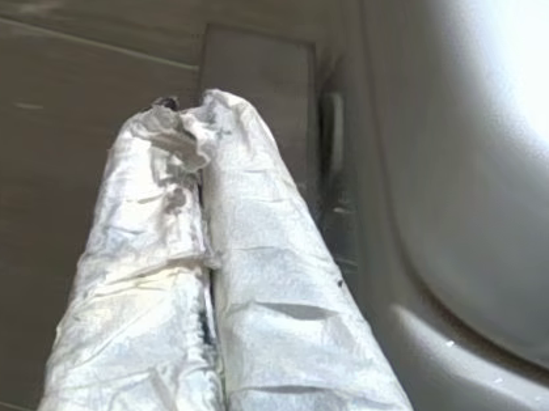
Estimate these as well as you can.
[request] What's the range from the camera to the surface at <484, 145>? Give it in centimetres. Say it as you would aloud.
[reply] thirteen centimetres
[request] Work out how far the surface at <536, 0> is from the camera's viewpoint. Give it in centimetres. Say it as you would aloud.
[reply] fifteen centimetres
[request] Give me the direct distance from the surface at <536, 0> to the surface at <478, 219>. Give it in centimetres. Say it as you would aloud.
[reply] five centimetres
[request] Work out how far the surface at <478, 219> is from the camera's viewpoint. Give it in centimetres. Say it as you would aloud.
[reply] thirteen centimetres
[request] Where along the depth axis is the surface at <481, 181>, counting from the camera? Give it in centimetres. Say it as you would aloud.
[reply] thirteen centimetres
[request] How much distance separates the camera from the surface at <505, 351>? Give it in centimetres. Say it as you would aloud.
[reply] fourteen centimetres
